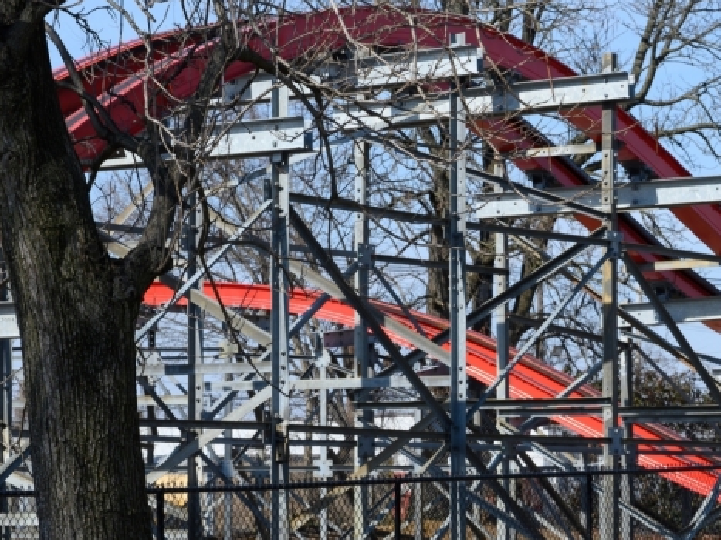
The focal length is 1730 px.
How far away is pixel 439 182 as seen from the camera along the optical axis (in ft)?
64.2

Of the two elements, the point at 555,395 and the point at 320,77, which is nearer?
the point at 320,77

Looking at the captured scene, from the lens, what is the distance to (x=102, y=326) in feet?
34.3

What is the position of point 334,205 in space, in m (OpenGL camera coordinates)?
(-0.19, 0.46, -12.46)

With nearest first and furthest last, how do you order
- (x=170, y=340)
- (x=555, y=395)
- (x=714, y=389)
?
(x=714, y=389), (x=555, y=395), (x=170, y=340)

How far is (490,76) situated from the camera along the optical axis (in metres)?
13.3

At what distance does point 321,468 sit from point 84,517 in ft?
32.6

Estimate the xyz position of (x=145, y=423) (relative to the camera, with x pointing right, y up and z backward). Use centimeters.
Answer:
(-175, -126, -1435)

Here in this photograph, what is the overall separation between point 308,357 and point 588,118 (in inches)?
155

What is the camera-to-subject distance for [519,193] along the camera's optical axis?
51.8 feet

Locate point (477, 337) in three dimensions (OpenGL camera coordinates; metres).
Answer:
(1.38, -0.79, -20.32)

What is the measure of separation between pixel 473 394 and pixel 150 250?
12.1 metres

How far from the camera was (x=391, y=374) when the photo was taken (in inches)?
634

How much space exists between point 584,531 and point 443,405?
1750mm

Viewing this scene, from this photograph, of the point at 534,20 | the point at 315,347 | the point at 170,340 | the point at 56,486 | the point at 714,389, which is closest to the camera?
the point at 56,486

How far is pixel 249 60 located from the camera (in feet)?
35.7

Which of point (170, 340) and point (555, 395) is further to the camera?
point (170, 340)

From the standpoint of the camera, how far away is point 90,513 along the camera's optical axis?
10.3m

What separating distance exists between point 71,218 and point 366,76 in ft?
8.36

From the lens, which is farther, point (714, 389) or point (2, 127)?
point (714, 389)

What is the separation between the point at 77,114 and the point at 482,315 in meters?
4.44

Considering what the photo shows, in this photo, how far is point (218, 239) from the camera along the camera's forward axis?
12.1m

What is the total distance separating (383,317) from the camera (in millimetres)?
18233
